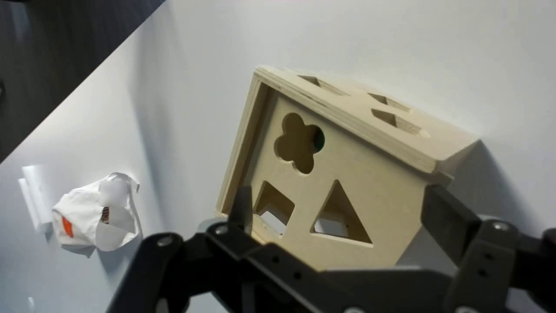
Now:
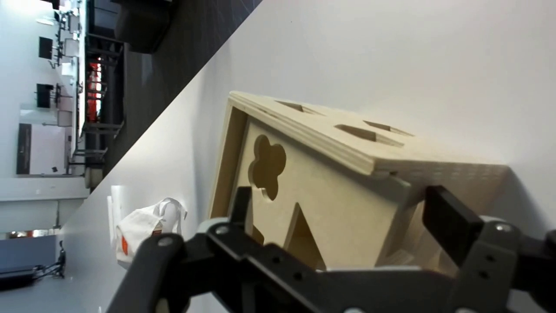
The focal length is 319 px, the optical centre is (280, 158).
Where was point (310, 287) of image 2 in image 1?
on the gripper
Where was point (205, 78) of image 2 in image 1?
[141, 38]
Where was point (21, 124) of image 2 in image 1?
out of view
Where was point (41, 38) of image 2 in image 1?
out of view
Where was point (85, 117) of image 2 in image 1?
out of view
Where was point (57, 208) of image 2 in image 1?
out of view
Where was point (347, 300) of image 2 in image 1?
on the gripper
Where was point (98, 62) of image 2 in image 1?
out of view
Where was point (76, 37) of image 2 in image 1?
out of view
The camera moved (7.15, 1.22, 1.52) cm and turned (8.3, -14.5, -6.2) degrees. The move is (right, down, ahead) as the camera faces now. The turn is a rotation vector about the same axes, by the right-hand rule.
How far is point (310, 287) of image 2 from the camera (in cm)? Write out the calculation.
In image 1: it moves with the camera, so can't triangulate
Depth ~ 8.0 cm
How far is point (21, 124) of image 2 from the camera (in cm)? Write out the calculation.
In image 1: out of view, so can't triangulate
Depth ~ 565.1 cm
